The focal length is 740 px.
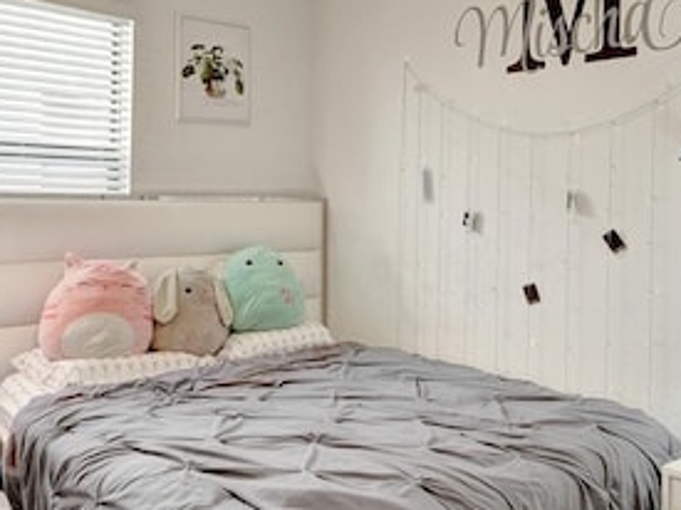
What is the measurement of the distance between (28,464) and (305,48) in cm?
256

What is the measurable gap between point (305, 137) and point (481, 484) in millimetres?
2659

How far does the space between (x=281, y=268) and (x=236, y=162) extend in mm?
709

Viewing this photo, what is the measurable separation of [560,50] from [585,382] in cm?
130

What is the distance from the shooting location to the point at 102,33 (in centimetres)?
341

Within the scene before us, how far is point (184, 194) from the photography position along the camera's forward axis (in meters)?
3.67

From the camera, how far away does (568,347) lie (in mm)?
2858

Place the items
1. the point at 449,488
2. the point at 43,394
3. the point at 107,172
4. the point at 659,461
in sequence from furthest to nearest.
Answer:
the point at 107,172, the point at 43,394, the point at 659,461, the point at 449,488

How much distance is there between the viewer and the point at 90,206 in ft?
10.6

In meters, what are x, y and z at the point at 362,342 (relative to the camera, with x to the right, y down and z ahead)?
(0.13, 0.44, 3.82)

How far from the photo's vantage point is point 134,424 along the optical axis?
229 centimetres

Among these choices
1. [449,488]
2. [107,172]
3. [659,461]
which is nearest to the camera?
[449,488]

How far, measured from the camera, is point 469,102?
3.20 meters

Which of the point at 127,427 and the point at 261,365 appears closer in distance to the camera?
the point at 127,427

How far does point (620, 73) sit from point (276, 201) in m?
1.87

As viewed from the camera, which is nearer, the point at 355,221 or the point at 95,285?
the point at 95,285

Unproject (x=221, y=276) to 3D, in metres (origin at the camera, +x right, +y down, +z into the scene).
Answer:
(-0.52, 0.08, 3.39)

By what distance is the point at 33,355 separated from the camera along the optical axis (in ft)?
9.77

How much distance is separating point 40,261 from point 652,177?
2.41 meters

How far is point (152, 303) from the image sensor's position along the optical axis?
3.11 metres

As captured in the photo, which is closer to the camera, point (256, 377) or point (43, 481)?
point (43, 481)

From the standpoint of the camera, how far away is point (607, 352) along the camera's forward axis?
2.72 meters

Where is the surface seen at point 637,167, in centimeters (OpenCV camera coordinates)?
(109, -32, 260)
